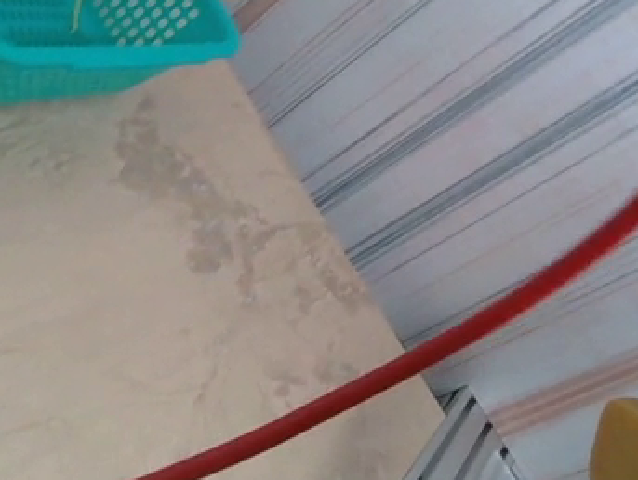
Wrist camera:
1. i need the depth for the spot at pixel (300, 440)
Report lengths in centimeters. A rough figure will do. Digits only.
56
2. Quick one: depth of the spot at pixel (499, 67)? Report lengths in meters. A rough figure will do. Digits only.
0.71
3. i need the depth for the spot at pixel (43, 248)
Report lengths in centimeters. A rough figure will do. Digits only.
46
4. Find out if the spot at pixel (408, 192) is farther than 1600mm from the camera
no
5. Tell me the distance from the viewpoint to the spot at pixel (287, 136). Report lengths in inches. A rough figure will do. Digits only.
33
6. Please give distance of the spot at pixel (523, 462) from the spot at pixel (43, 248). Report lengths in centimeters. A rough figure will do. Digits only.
56
